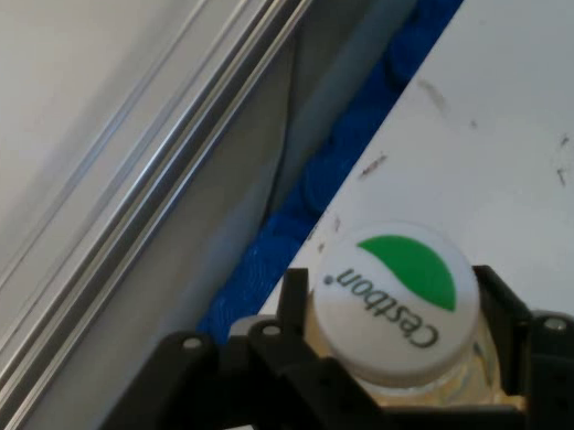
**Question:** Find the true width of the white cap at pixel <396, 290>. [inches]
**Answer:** 1.4 in

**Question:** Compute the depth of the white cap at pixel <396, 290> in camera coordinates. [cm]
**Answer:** 15.1 cm

